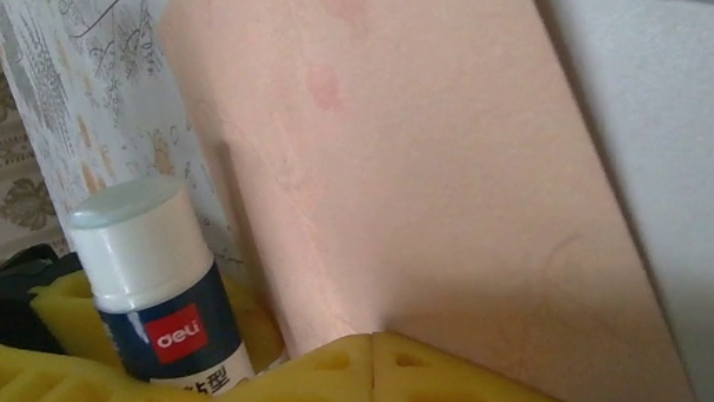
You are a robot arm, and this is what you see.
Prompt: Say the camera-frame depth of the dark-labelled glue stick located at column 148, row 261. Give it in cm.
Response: roughly 10.3 cm

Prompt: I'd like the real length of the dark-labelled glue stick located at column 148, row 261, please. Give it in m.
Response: roughly 0.046 m

